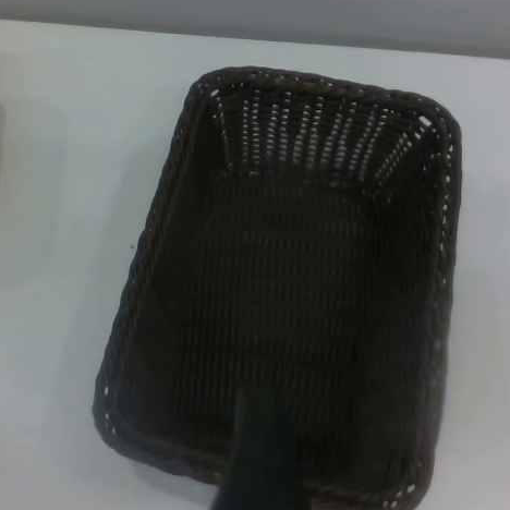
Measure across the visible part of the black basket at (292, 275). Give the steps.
True span ~ 19.9 cm
Opposite edges: (136, 256), (449, 316)
Apparent span = sqrt((449 - 136)**2 + (316 - 256)**2) = 319 px
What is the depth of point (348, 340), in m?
0.494
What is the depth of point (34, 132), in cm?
63.6
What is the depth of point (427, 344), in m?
0.403
